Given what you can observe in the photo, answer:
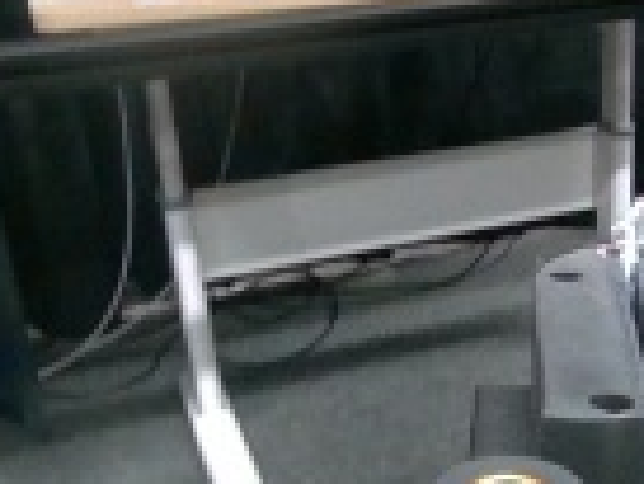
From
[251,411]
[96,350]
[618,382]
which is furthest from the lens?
[96,350]

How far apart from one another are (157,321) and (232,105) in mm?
445

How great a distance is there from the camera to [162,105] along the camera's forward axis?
58.05 inches

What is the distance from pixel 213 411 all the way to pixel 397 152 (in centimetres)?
66.8

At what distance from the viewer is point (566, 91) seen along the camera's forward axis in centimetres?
206.0

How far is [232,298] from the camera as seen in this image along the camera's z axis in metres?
2.060

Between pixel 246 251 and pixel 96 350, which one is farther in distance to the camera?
pixel 96 350

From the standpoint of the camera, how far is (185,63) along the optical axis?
94.6cm

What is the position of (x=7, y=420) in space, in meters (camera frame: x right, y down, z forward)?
(-0.425, 0.249, 1.514)

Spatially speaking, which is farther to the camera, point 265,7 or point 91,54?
point 265,7

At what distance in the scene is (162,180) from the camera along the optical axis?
59.41 inches

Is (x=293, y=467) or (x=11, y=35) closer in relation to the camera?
(x=293, y=467)

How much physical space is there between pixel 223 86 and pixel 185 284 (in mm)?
398

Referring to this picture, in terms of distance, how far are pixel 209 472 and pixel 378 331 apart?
0.498 metres

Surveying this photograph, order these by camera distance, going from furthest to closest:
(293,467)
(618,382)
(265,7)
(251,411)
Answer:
(251,411)
(293,467)
(265,7)
(618,382)

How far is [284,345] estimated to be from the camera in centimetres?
189.5

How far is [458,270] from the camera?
210.3 cm

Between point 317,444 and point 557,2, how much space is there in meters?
0.840

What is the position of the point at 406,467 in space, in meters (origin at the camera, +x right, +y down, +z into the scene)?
(0.129, 0.338, 1.522)

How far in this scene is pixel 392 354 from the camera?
1820 mm

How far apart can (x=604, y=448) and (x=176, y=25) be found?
3.027ft

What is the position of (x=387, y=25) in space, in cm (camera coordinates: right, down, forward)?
(6.5, -20.4, 97.7)

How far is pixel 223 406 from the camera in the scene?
164.9 cm
